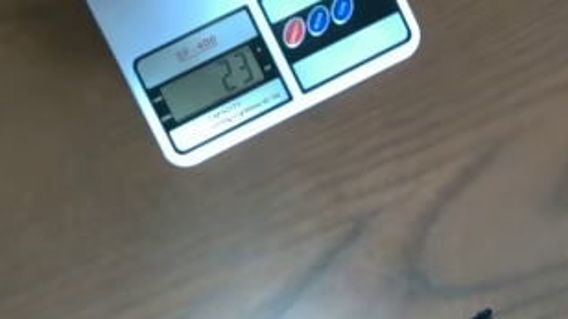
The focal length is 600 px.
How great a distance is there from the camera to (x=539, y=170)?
348 millimetres

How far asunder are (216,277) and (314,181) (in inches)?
2.90

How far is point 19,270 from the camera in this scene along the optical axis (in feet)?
0.996

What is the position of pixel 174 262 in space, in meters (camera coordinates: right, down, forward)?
(-0.059, 0.055, 0.316)

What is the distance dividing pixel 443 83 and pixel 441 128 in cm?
2.5

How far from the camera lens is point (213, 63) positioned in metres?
0.309

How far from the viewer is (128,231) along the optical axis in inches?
12.34

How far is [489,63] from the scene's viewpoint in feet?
1.149

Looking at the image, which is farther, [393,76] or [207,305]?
[393,76]

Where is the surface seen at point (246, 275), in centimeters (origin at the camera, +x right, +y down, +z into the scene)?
(-2.1, 6.2, 32.0)

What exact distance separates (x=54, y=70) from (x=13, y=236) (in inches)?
3.64

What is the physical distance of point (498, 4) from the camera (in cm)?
35.4

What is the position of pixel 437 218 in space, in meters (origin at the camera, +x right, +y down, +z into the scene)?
(0.082, 0.032, 0.338)

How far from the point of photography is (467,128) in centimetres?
34.5

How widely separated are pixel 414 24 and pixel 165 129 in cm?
14.4

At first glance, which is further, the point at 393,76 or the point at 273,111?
the point at 393,76

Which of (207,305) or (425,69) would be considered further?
(425,69)

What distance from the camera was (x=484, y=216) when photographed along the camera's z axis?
13.44 inches

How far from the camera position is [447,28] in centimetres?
34.9

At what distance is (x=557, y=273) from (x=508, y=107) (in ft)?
0.309

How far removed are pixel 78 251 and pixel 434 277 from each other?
19.1 centimetres
